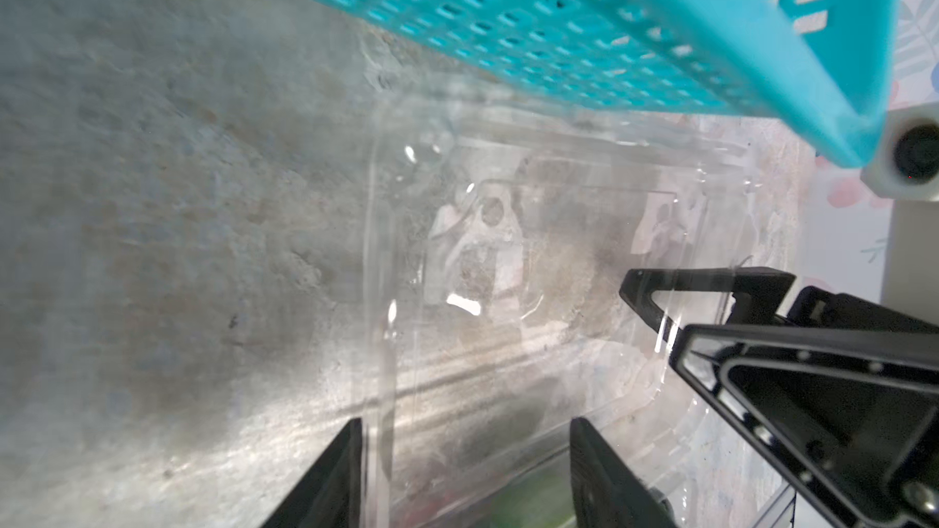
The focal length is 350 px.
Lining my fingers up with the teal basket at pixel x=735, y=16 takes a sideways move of 0.036 m right.
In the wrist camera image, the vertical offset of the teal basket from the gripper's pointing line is 0.092 m up.
